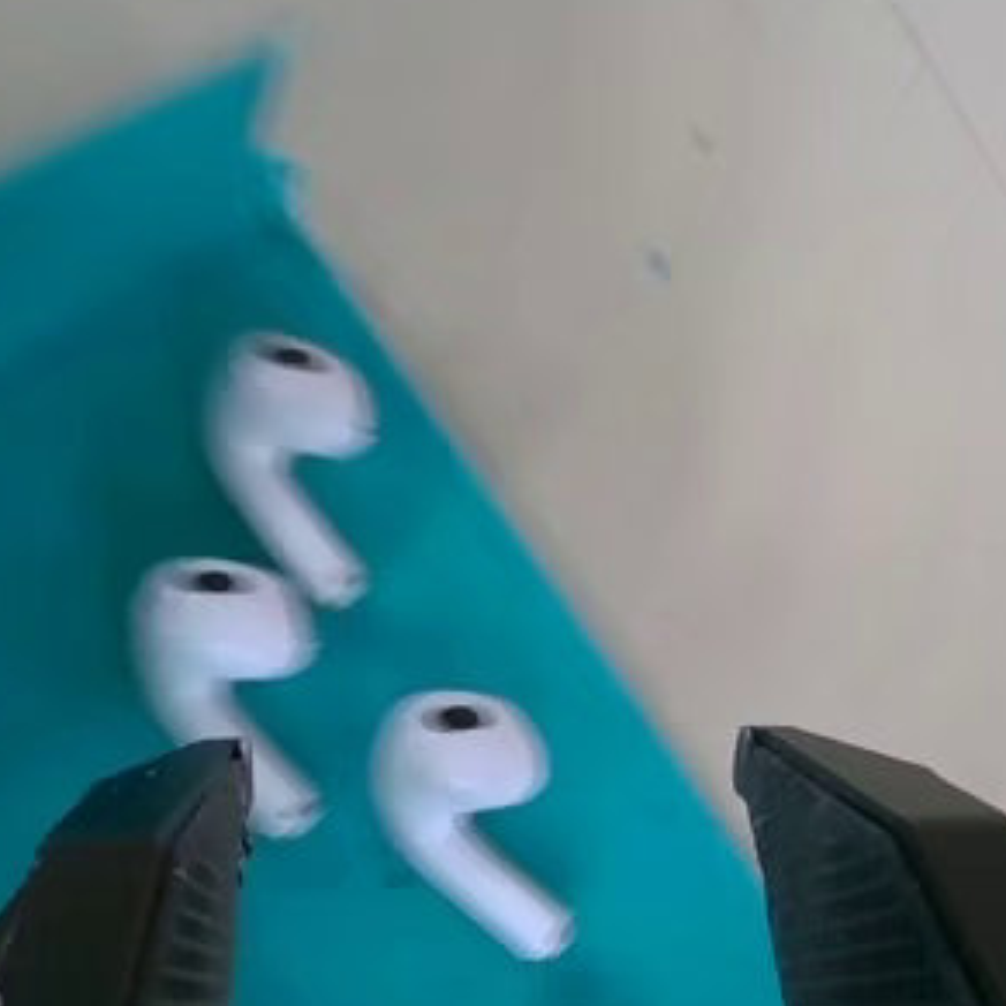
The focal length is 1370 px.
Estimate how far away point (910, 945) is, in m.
0.072
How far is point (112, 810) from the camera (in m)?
0.084
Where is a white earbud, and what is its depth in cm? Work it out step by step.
Location: (292, 399)
Endpoints: (282, 565), (297, 341)
Span in the image = √((297 − 282)² + (565 − 341)²) = 225 px
Physical span ≈ 2.9 cm
Depth = focal length × physical span ÷ span in the image = 1370 × 2.9 ÷ 225 = 17.7 cm
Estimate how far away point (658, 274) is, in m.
0.200
